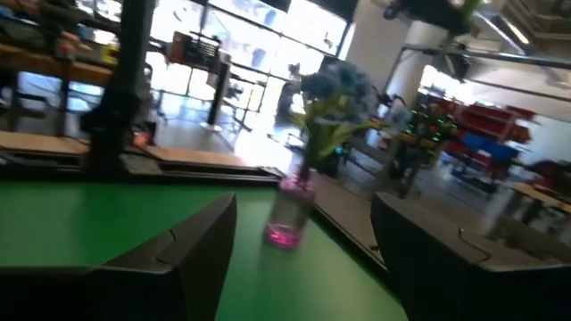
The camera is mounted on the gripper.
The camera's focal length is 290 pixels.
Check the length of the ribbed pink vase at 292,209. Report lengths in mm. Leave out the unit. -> 111
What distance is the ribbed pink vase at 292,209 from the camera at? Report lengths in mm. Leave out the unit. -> 440
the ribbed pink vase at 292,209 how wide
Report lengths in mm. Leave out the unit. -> 56
